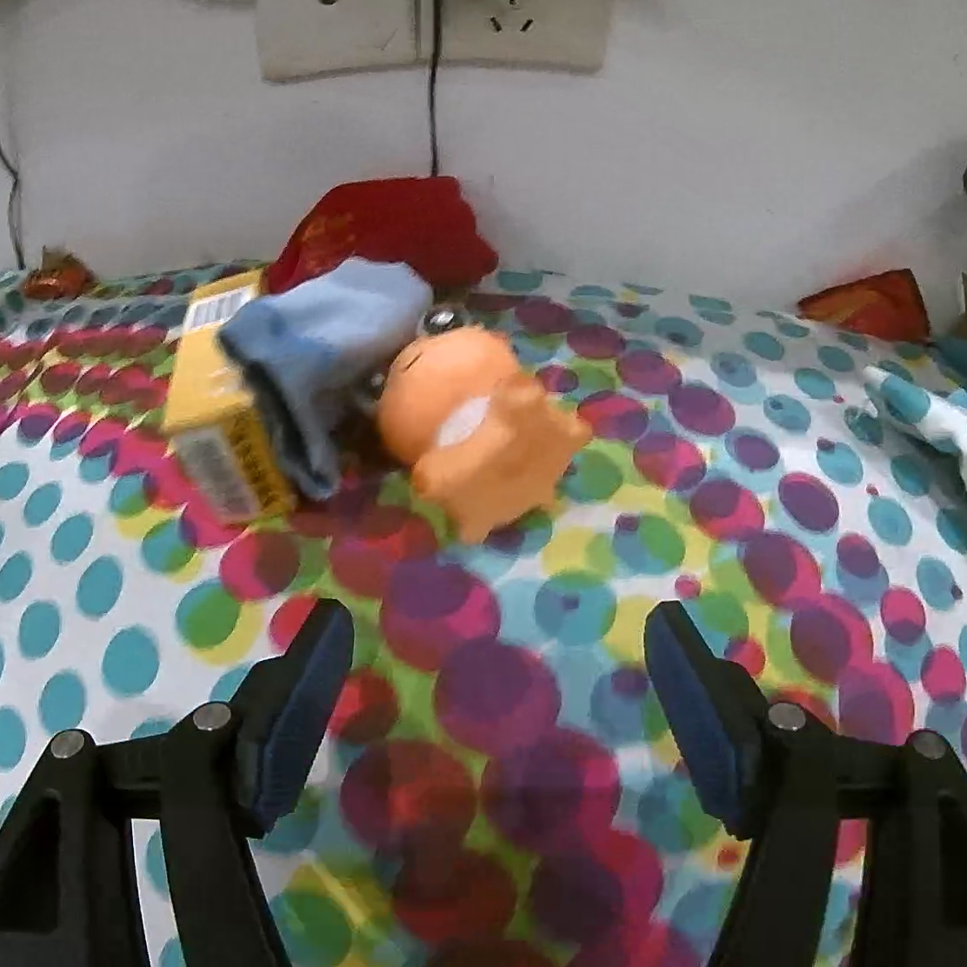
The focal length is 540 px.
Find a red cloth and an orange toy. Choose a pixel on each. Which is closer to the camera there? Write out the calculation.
Red cloth: at (419, 221), depth ≈ 22.3 cm
Orange toy: at (482, 436), depth ≈ 14.0 cm
Compare the depths: 14.0 < 22.3
Answer: orange toy
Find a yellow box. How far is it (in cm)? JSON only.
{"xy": [211, 421], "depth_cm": 13.7}
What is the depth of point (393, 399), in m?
0.16
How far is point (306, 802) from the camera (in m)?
0.11
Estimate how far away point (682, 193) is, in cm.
23.3
